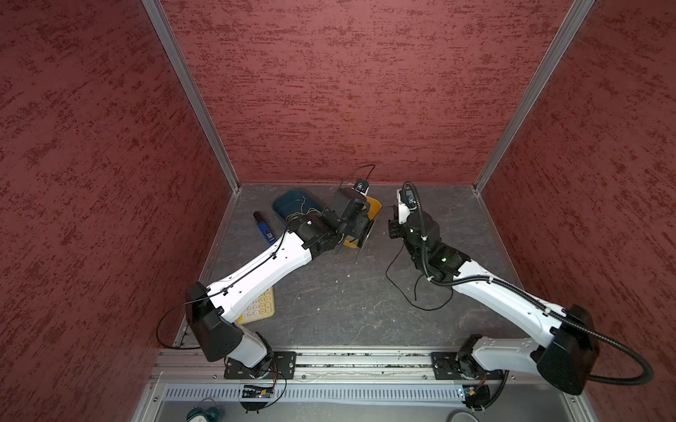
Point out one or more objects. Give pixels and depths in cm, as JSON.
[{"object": "teal plastic bin", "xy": [290, 203], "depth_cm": 114.9}]
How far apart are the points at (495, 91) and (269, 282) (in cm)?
98.2
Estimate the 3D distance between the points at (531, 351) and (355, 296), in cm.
52.3
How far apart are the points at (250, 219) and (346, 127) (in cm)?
56.9
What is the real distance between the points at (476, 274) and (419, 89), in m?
0.67
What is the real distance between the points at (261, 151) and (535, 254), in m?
1.15
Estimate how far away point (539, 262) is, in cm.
88.7
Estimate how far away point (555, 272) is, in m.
0.82
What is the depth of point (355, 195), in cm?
54.9
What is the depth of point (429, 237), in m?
0.54
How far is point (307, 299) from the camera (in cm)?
89.4
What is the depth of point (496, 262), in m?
0.99
